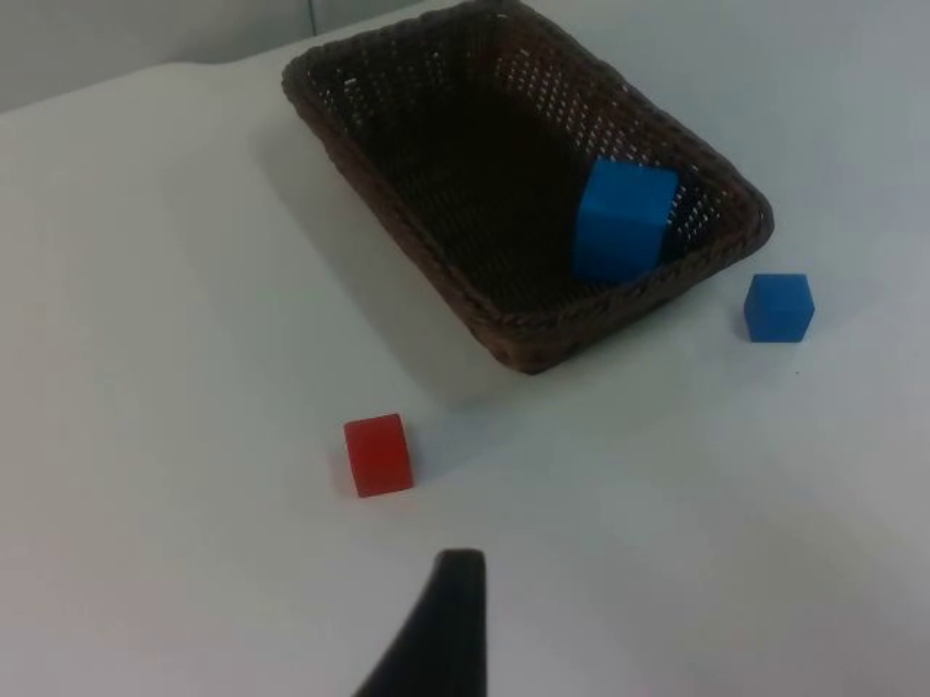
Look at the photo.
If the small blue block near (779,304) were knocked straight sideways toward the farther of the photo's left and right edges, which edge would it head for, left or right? left
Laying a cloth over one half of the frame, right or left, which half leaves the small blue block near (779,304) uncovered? left
